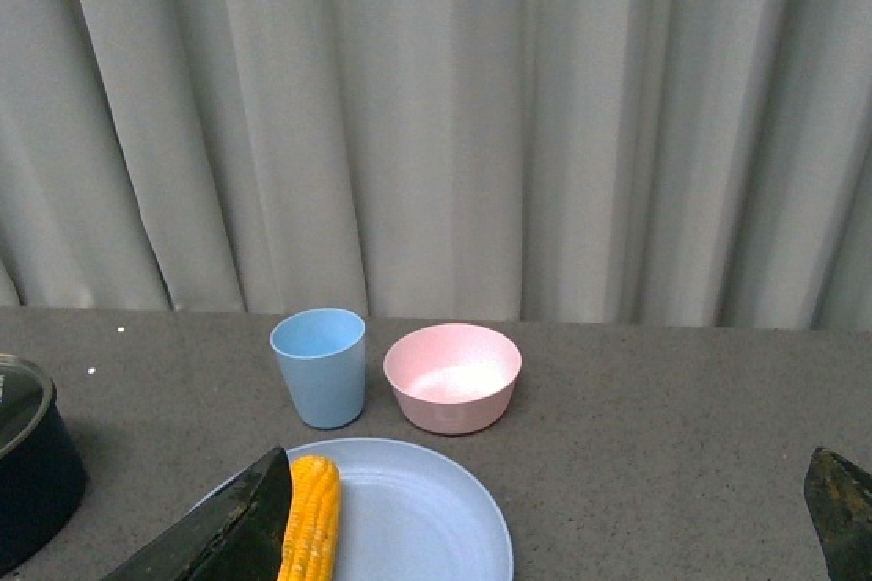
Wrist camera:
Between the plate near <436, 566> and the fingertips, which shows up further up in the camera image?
the fingertips
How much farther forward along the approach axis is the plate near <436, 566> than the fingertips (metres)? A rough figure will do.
around 0.20 metres
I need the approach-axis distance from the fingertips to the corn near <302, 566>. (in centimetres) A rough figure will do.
around 17 centimetres
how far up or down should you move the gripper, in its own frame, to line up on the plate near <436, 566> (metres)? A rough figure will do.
down: 0.27 metres
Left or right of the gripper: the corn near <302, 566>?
left
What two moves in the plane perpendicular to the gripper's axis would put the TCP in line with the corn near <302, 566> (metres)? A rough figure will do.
left: 0.11 metres, then down: 0.23 metres
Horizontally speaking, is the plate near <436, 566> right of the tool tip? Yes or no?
no
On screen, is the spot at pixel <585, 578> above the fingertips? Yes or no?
no
